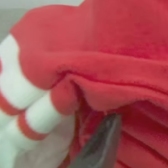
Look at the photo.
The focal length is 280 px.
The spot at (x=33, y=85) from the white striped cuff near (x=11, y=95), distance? approximately 0.3 inches
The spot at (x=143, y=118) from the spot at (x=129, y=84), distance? approximately 0.9 inches
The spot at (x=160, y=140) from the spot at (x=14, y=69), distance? approximately 2.4 inches
